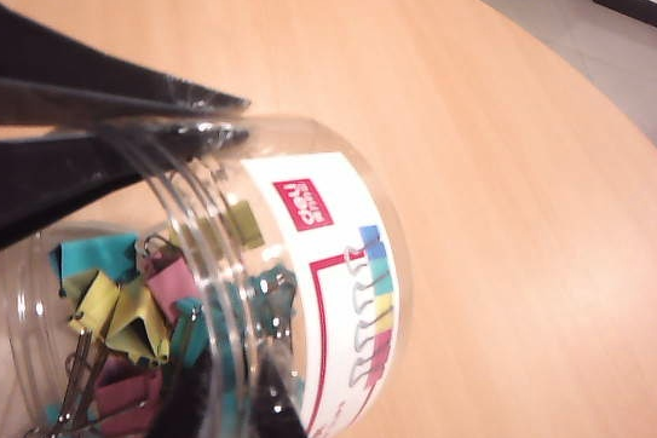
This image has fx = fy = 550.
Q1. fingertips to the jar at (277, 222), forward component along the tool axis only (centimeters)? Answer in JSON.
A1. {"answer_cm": 6.0}

